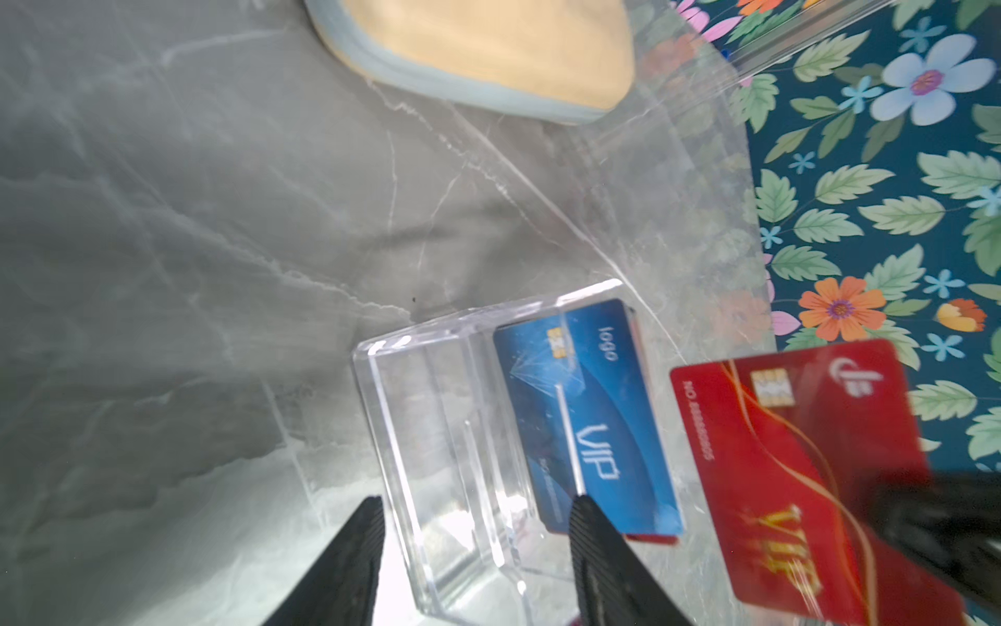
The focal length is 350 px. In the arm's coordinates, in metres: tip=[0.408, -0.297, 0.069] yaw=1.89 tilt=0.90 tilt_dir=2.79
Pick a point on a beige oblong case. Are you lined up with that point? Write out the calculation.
Beige oblong case: at (488, 48)
Going straight down, the gripper lands at: (389, 475)
Offset right in the image ≈ 0.017 m
Offset up in the image ≈ 0.165 m
Image right, in the arm's axes = (cos(yaw), sin(yaw)) = (cos(1.89), sin(1.89)) = (-0.314, 0.949)
Image up, in the arm's axes = (-sin(yaw), cos(yaw)) = (-0.949, -0.314)
Move = offset right * image right + offset up * image up = 0.017 * (-0.314, 0.949) + 0.165 * (-0.949, -0.314) = (-0.162, -0.036) m
New position = tip + move = (0.408, -0.297) + (-0.162, -0.036) = (0.246, -0.333) m
Length of the move = sqrt((-0.162)^2 + (-0.036)^2) = 0.166 m
Lined up (within 0.02 m)? 0.166 >= 0.02, so no
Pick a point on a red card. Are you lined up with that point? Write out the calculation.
Red card: at (802, 460)
Going straight down, the gripper lands at: (389, 475)
Offset right in the image ≈ 0.076 m
Offset up in the image ≈ 0.012 m
Image right, in the arm's axes = (cos(yaw), sin(yaw)) = (cos(1.89), sin(1.89)) = (-0.314, 0.949)
Image up, in the arm's axes = (-sin(yaw), cos(yaw)) = (-0.949, -0.314)
Move = offset right * image right + offset up * image up = 0.076 * (-0.314, 0.949) + 0.012 * (-0.949, -0.314) = (-0.035, 0.068) m
New position = tip + move = (0.408, -0.297) + (-0.035, 0.068) = (0.373, -0.229) m
Length of the move = sqrt((-0.035)^2 + 0.068^2) = 0.076 m
Lined up (within 0.02 m)? 0.076 >= 0.02, so no
